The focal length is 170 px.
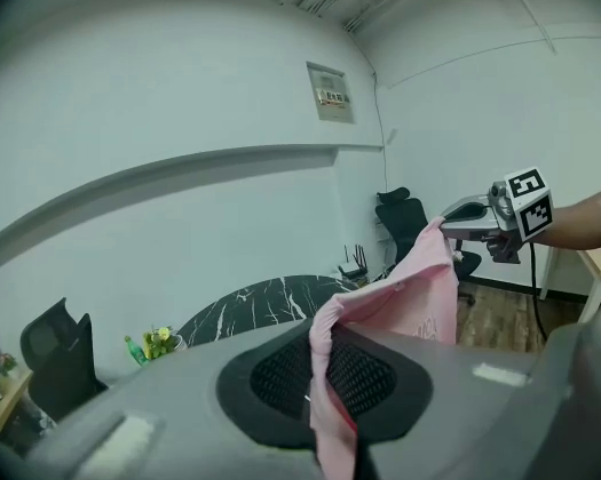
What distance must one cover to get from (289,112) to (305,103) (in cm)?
17.9

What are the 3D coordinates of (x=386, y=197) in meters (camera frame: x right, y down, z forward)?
(0.830, -0.418, 1.530)

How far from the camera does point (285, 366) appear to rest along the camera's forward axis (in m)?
0.077

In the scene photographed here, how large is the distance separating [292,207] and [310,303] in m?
0.813

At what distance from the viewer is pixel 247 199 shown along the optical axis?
1113 mm

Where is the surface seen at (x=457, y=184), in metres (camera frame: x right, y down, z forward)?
(1.400, -0.498, 1.160)

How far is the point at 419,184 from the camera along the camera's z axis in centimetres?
144.0

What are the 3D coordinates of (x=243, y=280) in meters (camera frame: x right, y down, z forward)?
(-0.394, 0.279, 1.156)

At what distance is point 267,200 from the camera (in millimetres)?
1183

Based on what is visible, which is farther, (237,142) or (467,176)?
(467,176)

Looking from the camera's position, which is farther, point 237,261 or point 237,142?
point 237,261

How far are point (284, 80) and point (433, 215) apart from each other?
5.737 feet

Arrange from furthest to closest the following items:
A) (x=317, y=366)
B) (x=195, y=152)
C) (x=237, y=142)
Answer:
1. (x=237, y=142)
2. (x=195, y=152)
3. (x=317, y=366)

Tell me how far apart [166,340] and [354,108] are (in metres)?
1.962

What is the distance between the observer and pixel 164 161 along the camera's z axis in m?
0.745

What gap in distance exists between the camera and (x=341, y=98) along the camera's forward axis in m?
1.246

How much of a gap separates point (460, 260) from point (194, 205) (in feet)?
5.988

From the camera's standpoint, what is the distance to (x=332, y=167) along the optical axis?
1.438m

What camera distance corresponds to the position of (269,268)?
4.095 feet

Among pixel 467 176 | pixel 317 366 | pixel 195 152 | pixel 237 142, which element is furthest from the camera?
pixel 467 176

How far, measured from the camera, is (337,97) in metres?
1.219

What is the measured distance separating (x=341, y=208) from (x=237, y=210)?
905mm

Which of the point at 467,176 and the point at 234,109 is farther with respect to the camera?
the point at 467,176
